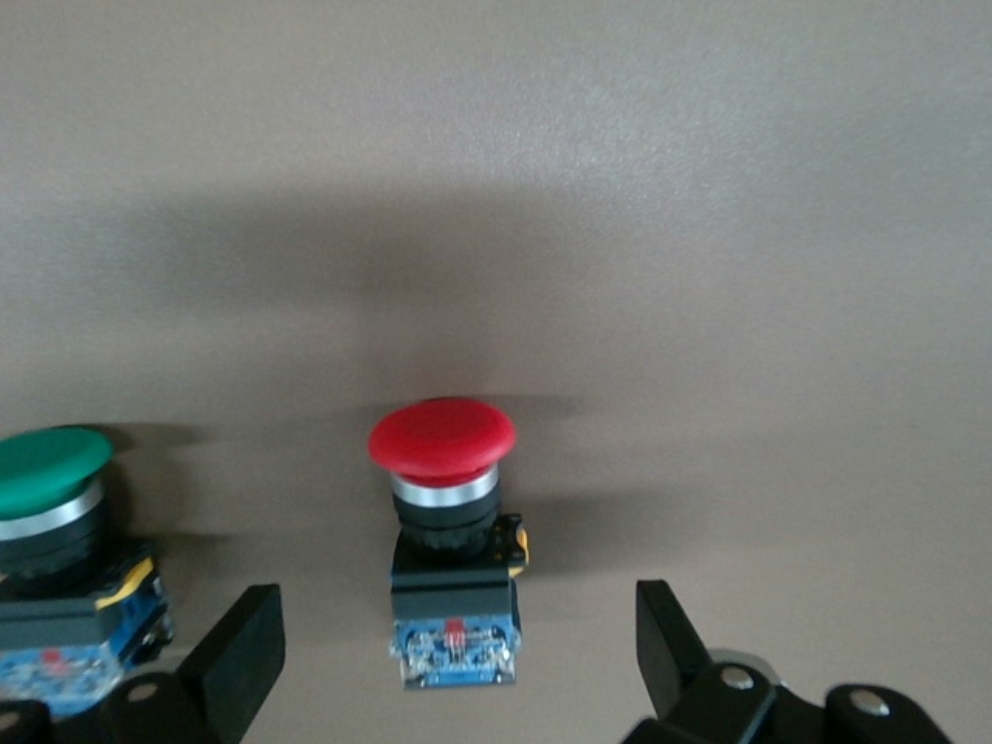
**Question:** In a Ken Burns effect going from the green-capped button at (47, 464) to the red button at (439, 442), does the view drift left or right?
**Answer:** right

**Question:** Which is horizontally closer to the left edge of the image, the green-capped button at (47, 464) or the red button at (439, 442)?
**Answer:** the green-capped button

